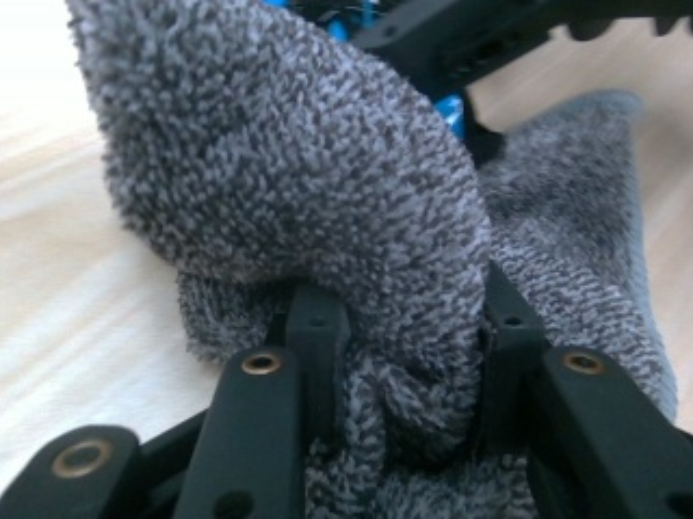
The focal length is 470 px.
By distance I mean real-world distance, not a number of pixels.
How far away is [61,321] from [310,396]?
72 millimetres

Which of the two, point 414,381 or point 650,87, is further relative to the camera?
point 650,87

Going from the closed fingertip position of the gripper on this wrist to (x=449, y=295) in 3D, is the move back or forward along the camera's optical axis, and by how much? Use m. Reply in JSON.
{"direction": "back", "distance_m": 0.043}

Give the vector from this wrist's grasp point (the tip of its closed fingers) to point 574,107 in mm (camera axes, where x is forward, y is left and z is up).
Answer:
(66, -76, 65)

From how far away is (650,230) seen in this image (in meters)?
0.158

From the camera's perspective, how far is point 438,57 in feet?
0.314

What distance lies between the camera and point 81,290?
0.111 meters

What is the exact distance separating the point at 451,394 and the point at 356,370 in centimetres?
1.5

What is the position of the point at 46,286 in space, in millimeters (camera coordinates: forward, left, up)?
(110, 71, -6)

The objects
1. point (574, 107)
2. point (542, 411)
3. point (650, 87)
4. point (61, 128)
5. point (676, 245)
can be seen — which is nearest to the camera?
point (542, 411)

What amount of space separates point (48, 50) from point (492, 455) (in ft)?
0.542

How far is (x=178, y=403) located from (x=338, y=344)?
54mm

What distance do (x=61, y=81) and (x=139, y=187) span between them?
10.5 centimetres

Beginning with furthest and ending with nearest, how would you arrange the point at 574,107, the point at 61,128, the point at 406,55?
1. the point at 574,107
2. the point at 61,128
3. the point at 406,55

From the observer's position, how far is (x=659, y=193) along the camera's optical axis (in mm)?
168

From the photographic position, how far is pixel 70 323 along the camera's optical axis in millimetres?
107

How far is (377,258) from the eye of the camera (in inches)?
2.69

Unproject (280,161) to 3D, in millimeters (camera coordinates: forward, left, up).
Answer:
(63, 9, 13)

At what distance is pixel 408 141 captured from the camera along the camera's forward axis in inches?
2.64

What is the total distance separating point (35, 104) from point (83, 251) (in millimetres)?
52

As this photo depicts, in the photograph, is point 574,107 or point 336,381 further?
point 574,107

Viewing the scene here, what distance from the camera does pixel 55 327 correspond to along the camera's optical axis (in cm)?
10.7

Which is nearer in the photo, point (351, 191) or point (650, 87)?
point (351, 191)

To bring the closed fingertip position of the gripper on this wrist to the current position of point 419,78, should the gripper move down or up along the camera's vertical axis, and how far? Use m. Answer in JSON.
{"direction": "up", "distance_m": 0.045}

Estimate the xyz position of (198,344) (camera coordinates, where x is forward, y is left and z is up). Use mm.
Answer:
(102, 32, -19)

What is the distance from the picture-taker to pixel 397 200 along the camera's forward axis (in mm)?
67

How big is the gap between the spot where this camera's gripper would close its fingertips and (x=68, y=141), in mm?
99
